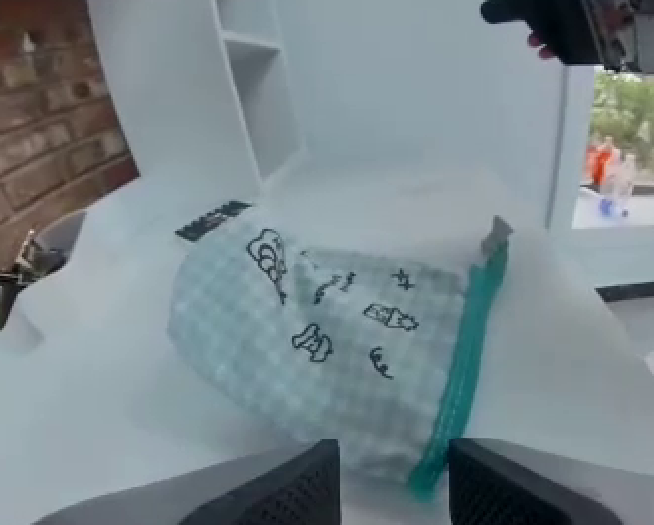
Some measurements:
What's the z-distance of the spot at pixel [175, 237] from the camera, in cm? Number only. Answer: 40.8
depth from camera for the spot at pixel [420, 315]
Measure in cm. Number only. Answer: 15.7
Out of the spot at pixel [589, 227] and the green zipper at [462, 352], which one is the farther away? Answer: spot at pixel [589, 227]
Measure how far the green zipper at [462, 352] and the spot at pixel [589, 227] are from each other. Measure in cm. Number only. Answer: 110.7
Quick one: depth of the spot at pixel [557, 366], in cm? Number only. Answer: 12.0
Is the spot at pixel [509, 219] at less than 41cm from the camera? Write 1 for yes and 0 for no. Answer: 1
